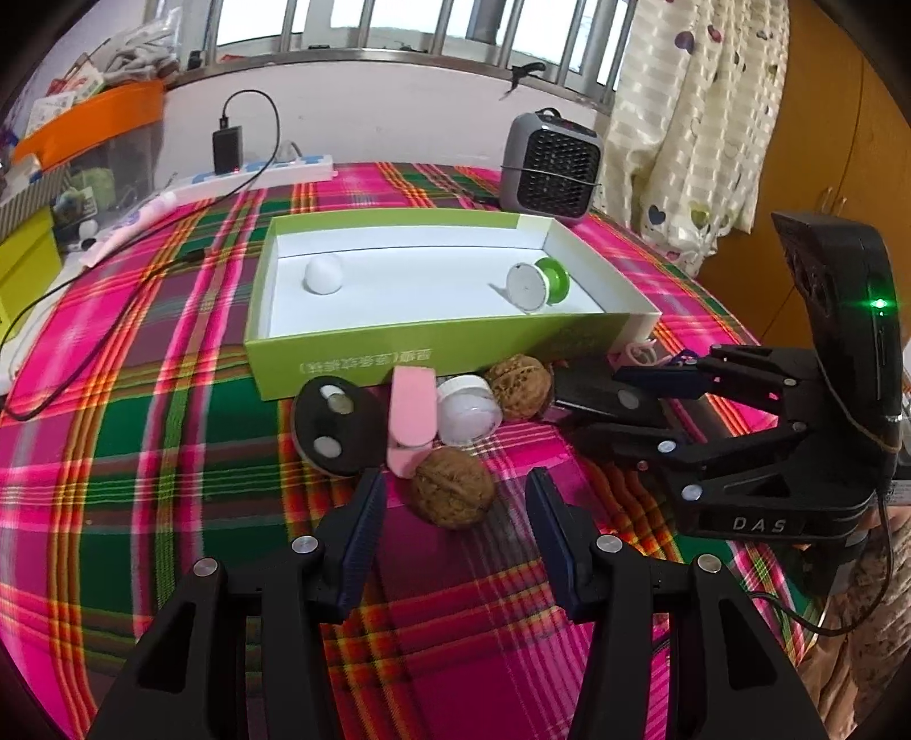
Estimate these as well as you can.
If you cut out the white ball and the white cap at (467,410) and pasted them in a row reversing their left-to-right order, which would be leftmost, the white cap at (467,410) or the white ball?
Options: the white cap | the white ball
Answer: the white cap
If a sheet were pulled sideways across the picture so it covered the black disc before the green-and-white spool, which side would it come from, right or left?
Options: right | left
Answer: left
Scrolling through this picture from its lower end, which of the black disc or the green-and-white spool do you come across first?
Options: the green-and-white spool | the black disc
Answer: the black disc
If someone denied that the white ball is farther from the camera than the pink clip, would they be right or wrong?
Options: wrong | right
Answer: wrong
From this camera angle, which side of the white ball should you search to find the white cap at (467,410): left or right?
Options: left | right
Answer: right
